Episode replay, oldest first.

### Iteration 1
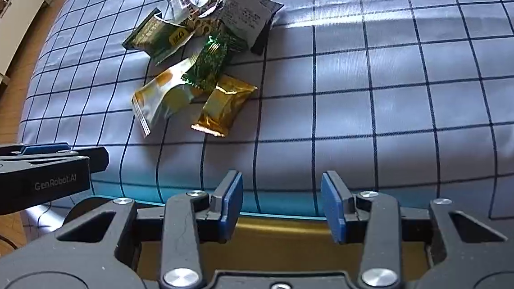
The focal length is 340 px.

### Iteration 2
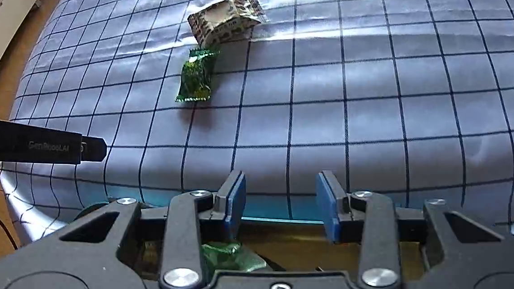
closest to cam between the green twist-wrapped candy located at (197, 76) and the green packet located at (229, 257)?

The green packet

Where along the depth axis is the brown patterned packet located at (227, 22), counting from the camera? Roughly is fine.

30cm

